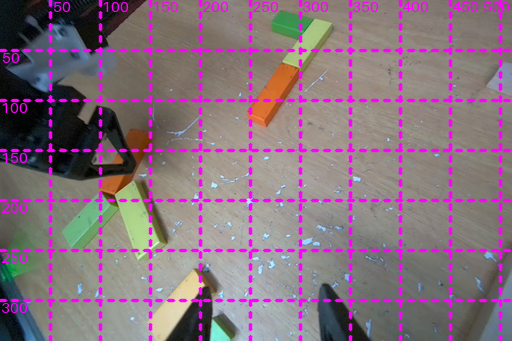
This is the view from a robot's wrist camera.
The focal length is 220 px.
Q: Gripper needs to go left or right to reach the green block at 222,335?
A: left
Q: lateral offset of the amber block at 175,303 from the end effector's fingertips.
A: left 0.08 m
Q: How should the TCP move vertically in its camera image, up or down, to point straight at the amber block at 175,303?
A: down
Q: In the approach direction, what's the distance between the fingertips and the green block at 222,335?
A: around 0.05 m
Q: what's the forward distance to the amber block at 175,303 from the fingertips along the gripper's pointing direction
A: around 0.07 m
